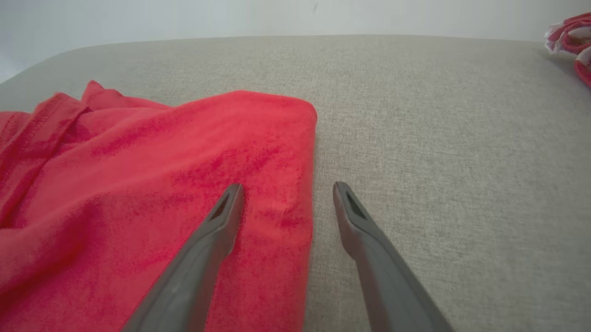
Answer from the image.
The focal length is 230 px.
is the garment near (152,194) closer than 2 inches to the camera No.
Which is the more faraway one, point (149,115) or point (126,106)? Point (126,106).
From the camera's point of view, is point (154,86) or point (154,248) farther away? Point (154,86).
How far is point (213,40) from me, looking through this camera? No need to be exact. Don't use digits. Thirteen inches.
